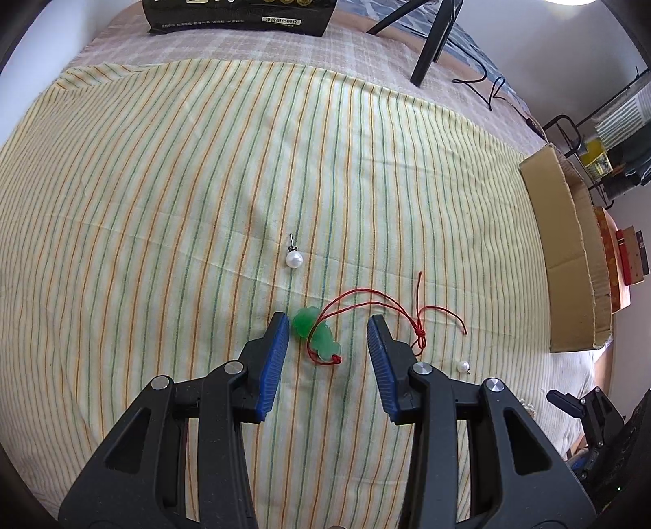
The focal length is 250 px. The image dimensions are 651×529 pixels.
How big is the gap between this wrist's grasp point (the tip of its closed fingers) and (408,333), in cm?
5.2

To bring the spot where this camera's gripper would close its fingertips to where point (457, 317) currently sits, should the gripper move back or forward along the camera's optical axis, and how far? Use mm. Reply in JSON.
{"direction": "forward", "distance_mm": 21}

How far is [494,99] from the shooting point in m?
0.323

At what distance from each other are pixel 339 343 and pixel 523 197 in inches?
11.10

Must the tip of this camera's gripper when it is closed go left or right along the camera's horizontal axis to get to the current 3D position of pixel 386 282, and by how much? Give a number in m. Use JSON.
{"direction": "right", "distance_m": 0.036}

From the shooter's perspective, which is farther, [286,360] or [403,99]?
[403,99]

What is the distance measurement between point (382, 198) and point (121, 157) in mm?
181

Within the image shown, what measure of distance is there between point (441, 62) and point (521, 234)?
319 mm

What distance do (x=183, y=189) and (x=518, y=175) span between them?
364 mm

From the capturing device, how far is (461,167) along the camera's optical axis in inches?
7.97

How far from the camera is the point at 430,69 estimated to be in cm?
26.8

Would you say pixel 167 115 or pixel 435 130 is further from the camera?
pixel 435 130

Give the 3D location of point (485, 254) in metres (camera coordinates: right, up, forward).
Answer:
(0.132, 0.002, 0.179)

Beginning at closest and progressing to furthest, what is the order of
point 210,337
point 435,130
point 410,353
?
1. point 410,353
2. point 210,337
3. point 435,130

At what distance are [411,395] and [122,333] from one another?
13.6cm

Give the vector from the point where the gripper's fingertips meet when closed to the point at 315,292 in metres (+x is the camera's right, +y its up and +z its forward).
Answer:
(-0.005, 0.016, 0.001)

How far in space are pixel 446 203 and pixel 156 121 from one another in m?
0.228

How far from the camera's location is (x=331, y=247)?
14.1 cm

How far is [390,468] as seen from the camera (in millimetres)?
113

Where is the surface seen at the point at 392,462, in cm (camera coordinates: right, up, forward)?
(4.1, -13.0, 11.5)

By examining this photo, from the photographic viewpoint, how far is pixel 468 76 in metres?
0.319

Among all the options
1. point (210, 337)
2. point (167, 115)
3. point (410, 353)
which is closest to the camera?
point (410, 353)

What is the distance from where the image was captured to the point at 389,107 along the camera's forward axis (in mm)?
197

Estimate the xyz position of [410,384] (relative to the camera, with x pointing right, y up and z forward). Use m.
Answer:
(0.028, -0.042, 0.072)

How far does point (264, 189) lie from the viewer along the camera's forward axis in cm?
13.8

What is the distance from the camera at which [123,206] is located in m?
0.109

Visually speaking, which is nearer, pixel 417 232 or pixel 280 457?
pixel 280 457
